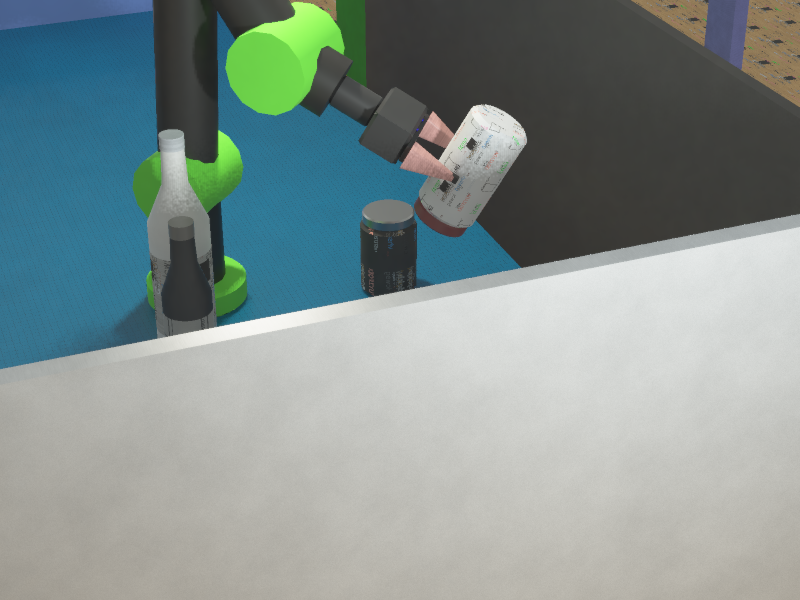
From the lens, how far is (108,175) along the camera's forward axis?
246.5 centimetres

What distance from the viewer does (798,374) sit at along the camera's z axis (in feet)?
4.402

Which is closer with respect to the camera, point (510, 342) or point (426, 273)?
point (510, 342)

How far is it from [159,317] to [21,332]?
0.711ft

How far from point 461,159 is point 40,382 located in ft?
2.786

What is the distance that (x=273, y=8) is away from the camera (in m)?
1.819

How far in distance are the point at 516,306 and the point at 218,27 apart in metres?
1.982

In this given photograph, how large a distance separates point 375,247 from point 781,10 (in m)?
4.042

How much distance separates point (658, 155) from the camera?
2245 mm

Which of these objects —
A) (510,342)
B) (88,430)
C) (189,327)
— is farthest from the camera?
(189,327)

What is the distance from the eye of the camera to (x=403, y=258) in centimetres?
209.0

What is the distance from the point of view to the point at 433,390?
3.949 feet

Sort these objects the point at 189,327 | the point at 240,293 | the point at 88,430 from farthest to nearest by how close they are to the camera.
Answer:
the point at 240,293 → the point at 189,327 → the point at 88,430

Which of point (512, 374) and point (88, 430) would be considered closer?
point (88, 430)

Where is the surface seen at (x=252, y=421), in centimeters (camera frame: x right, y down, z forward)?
(-10.9, 9.0, 115.5)

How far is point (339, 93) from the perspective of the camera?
1841 mm

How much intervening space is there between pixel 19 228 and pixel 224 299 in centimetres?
41.9

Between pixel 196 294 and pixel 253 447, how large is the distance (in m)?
0.691

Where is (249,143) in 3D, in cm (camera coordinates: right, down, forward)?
(-24.7, -25.7, 257.0)

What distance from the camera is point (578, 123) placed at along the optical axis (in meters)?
2.469

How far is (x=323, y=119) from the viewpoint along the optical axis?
2.655 m

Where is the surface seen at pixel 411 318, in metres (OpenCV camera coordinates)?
(0.009, 0.014, 1.164)
